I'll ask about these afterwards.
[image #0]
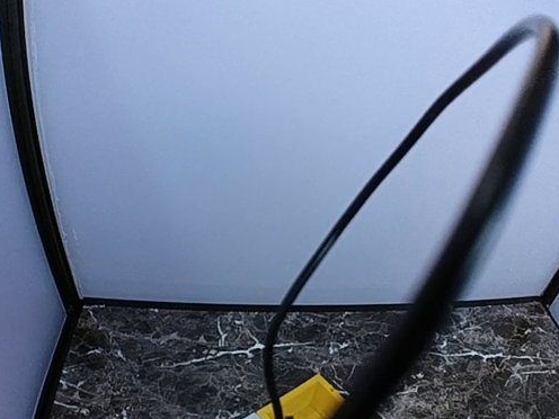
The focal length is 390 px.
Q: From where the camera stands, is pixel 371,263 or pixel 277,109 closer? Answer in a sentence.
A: Pixel 277,109 is nearer the lens.
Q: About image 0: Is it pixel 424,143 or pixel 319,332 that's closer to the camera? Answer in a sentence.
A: Pretty sure it's pixel 424,143.
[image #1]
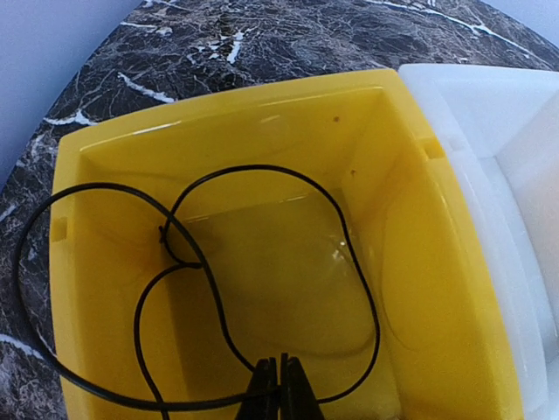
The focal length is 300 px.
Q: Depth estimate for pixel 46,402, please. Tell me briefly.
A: Around 0.115m.
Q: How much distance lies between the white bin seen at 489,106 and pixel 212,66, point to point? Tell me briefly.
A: Estimated: 0.175m.
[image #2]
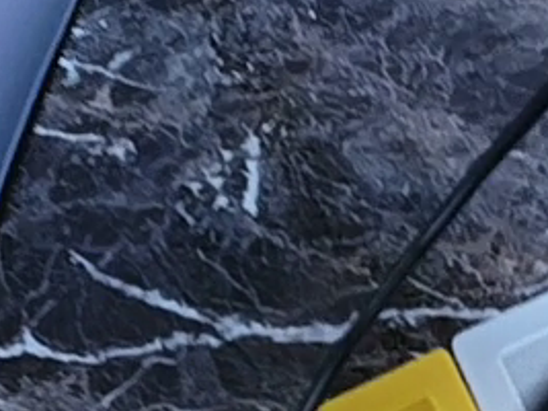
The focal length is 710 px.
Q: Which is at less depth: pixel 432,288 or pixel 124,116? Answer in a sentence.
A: Pretty sure it's pixel 432,288.
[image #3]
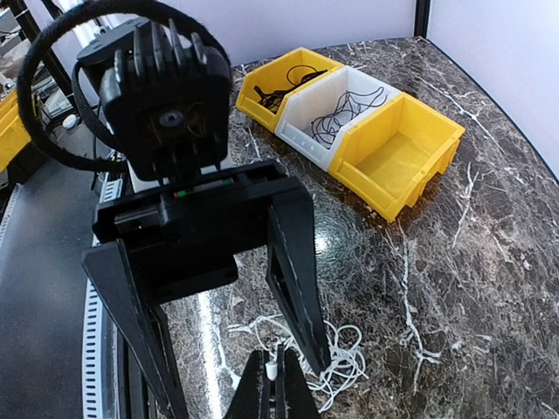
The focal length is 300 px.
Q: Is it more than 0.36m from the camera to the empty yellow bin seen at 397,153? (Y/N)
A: Y.
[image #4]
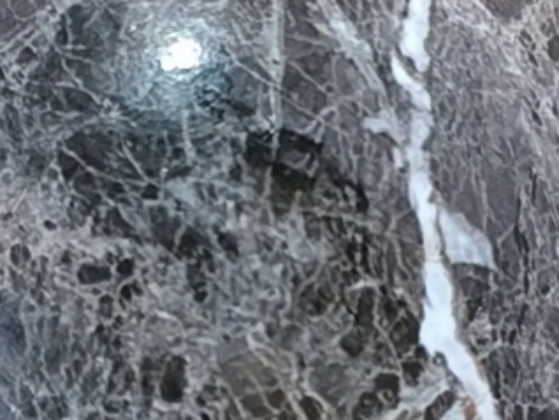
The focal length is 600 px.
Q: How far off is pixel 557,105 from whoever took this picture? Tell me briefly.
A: 0.117m.
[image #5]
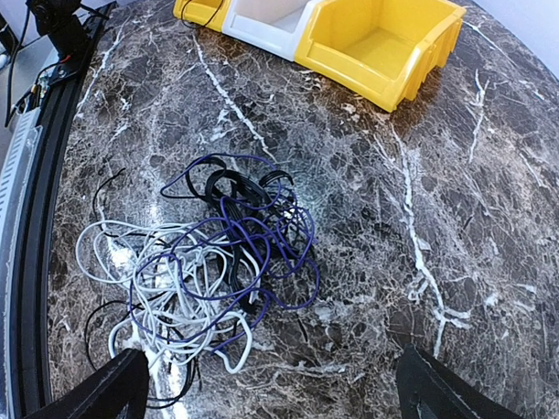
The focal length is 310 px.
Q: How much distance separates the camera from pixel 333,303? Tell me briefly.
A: 0.218m, roughly.
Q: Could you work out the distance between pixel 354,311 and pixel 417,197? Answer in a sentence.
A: My estimate is 0.112m.
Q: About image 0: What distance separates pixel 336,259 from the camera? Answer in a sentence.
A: That's 0.739m.
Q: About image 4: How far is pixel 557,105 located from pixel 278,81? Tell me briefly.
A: About 0.058m, straight-line.
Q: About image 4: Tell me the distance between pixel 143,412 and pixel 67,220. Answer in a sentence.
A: I get 0.036m.
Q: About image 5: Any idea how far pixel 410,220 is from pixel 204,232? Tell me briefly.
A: Best guess: 0.169m.
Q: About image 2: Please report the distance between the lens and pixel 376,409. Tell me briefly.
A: About 0.179m.
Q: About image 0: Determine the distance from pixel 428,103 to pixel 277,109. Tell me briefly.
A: approx 0.245m
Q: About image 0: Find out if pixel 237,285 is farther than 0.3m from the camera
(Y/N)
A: Y.
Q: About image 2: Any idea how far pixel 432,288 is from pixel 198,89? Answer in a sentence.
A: They're about 0.151m apart.
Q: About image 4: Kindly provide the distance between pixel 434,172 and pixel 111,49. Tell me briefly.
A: roughly 0.065m
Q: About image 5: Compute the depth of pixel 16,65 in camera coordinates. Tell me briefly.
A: About 0.479m.
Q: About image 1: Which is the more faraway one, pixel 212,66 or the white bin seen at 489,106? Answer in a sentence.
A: My answer is pixel 212,66.
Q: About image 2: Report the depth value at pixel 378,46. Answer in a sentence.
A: The depth is 0.322m.
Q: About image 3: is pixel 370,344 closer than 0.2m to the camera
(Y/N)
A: N.
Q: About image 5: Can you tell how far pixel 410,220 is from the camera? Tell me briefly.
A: About 0.242m from the camera.
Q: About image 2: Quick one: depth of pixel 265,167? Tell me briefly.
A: Estimated at 0.311m.
